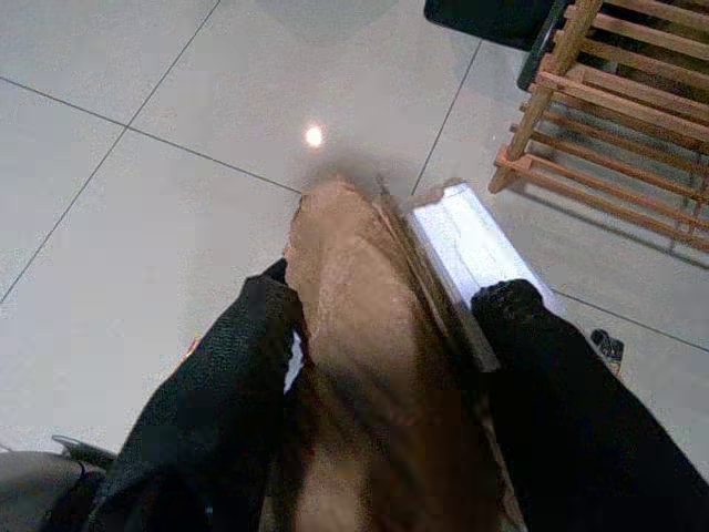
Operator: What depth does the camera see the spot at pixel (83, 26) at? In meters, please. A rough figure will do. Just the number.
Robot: 0.89
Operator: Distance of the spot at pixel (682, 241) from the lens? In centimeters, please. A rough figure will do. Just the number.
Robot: 70
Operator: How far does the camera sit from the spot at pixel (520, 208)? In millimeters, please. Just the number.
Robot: 734
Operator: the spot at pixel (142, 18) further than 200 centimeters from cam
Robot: no
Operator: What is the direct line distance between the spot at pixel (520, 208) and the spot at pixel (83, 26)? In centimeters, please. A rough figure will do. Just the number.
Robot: 92
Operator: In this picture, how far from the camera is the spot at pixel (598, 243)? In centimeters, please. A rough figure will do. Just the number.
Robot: 71
